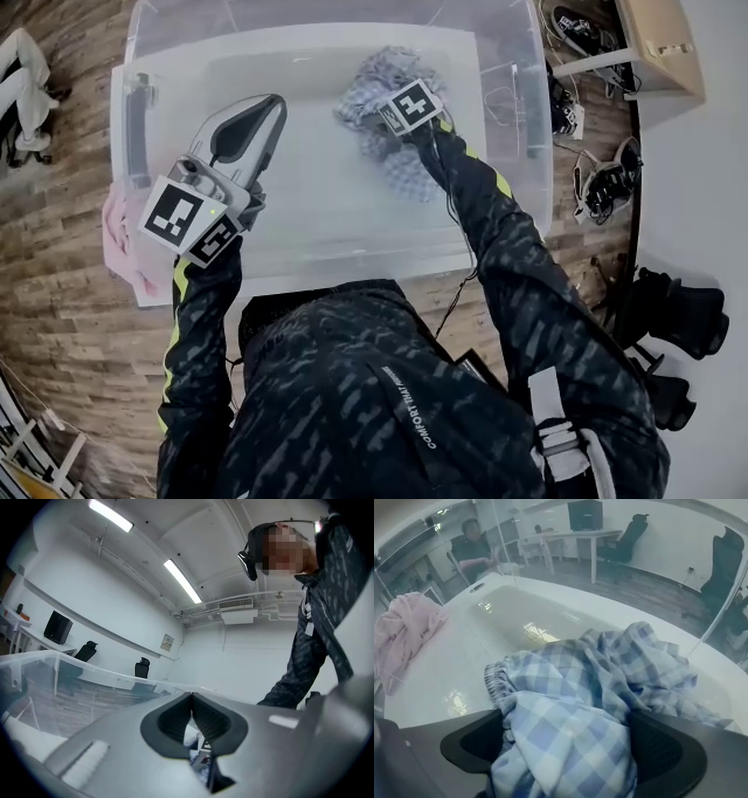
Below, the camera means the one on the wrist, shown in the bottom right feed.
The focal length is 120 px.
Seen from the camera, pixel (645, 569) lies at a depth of 180cm.
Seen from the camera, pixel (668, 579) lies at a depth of 162cm.
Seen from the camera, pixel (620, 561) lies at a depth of 163cm.
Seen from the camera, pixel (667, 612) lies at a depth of 123cm.
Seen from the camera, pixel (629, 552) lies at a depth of 144cm.
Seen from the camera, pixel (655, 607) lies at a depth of 131cm.
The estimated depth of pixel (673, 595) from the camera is 142cm.
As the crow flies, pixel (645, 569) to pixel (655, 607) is 111cm.
